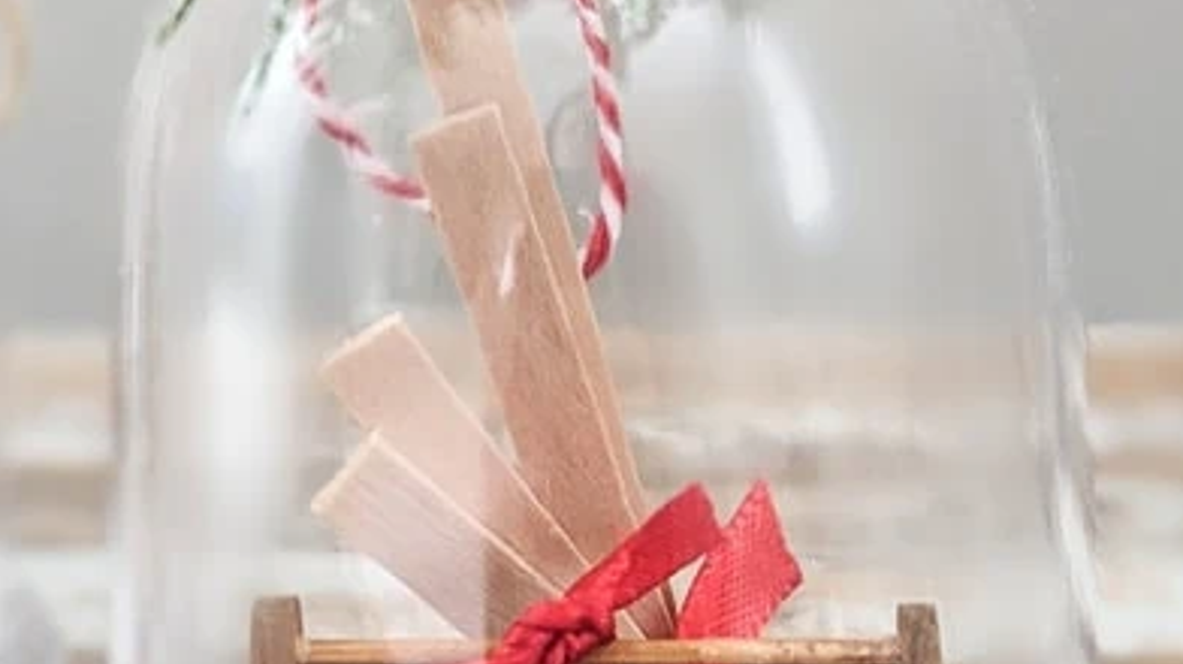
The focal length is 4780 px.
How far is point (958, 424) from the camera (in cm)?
38.4
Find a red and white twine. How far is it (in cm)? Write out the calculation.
Pixel: (593, 49)
Opposite edges: (294, 70), (614, 79)
Size in the image = √((614 − 294)² + (79 − 70)²) = 320 px
True size ≈ 2.5 cm
Distance from the camera = focal length × true size ÷ size in the image = 4780 × 2.5 ÷ 320 = 37.3 cm
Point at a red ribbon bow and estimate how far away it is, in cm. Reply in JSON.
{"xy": [571, 641], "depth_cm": 34.9}
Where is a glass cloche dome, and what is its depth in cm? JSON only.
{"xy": [593, 617], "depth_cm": 34.9}
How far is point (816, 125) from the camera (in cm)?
37.3
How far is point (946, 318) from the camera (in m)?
0.380
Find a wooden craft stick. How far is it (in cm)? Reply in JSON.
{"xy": [496, 83], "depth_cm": 35.8}
